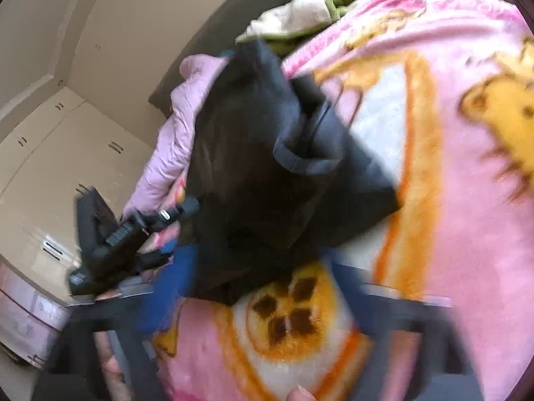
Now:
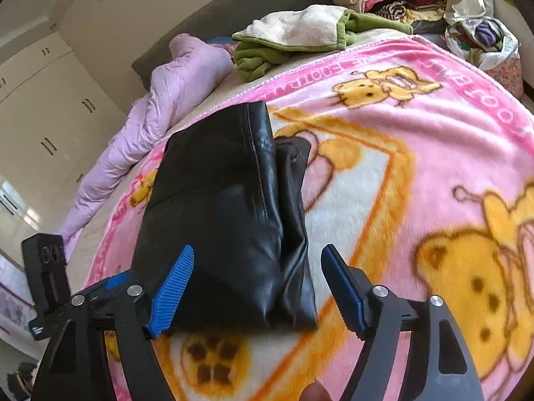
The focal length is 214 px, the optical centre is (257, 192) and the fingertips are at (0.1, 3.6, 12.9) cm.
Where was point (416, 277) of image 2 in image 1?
[472, 124]
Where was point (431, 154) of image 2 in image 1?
[437, 47]
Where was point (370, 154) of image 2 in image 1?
[388, 68]
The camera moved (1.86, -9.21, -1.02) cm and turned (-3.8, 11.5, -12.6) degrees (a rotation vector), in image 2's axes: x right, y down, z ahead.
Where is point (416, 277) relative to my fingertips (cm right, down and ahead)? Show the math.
In image 1: (472, 124)
Lens distortion: too large to triangulate
Estimated depth ≈ 12.7 cm
Right of the camera ≈ 12.8 cm
Down from the camera ≈ 6.9 cm
From the fingertips = (right, down, depth) − fingertips = (12.8, 6.9, 12.7) − (0.1, 3.6, 12.9) = (12.7, 3.3, -0.2) cm
If I closed now, would that point be between the fingertips? no
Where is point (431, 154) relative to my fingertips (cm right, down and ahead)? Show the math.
In image 1: (437, 47)
Lens distortion: too large to triangulate
Estimated depth ≈ 18.4 cm
Right of the camera ≈ 20.2 cm
Down from the camera ≈ -4.4 cm
From the fingertips = (right, down, depth) − fingertips = (20.2, -4.4, 18.4) − (0.1, 3.6, 12.9) = (20.1, -8.0, 5.5) cm
If I closed now, would that point be between the fingertips? no
